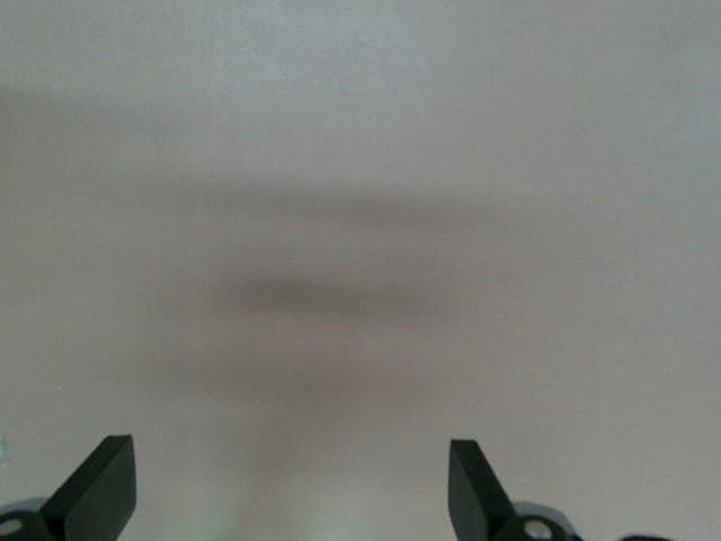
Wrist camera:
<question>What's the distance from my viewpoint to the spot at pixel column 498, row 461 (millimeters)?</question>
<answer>Approx. 656mm.</answer>
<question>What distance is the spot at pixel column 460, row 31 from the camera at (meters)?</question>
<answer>Approx. 0.504m.</answer>
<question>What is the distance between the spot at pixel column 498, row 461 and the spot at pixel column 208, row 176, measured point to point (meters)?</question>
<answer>Approx. 0.472m.</answer>
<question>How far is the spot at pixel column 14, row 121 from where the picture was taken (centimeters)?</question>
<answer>Approx. 49.3cm.</answer>
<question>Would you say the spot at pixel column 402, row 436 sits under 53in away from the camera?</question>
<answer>Yes.</answer>
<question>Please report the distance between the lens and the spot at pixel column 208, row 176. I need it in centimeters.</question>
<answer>Approx. 52.5cm.</answer>
